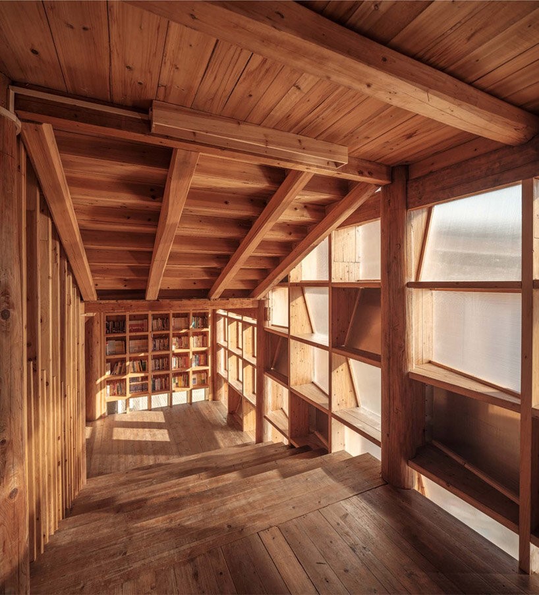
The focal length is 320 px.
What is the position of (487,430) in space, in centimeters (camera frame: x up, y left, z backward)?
(-80, -131, -192)

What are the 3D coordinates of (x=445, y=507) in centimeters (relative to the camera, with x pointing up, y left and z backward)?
(-146, -123, -222)

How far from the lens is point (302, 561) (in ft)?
5.27

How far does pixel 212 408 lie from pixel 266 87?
19.0 feet

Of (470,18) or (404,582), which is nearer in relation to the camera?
(470,18)

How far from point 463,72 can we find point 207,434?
524 centimetres

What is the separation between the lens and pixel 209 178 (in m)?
2.07

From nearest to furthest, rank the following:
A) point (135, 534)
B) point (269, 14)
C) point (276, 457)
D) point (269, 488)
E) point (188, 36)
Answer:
point (269, 14)
point (188, 36)
point (135, 534)
point (269, 488)
point (276, 457)

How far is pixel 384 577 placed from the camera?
4.98 feet

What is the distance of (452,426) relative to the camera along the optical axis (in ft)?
7.04

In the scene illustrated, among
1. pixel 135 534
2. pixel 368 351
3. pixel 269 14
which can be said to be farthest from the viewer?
pixel 368 351

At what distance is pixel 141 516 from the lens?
2047 mm

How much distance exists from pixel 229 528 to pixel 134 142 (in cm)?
228

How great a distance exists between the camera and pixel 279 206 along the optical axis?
2240 millimetres

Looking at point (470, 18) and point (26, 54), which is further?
point (26, 54)

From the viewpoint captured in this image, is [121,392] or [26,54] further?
[121,392]

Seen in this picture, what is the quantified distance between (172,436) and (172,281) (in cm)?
285

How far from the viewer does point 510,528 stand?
158cm

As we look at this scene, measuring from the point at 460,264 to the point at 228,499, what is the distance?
2.15 metres

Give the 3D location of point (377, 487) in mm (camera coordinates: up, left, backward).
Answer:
(-1314, -749, -2207)

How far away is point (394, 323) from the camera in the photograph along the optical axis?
216 cm

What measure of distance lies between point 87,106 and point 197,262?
5.99ft

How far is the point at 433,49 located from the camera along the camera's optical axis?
3.50 feet
